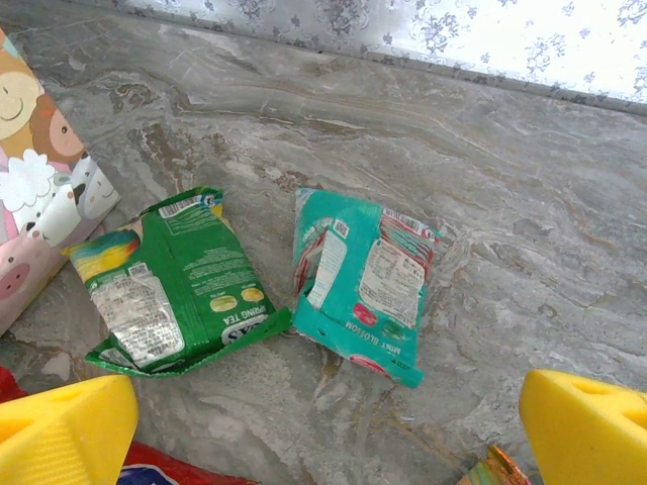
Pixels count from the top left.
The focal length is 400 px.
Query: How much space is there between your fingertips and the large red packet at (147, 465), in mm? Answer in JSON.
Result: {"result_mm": 184}
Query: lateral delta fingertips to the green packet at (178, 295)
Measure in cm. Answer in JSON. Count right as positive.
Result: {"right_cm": -9.9}
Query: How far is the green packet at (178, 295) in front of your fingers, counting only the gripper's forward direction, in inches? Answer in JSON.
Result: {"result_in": 6.1}
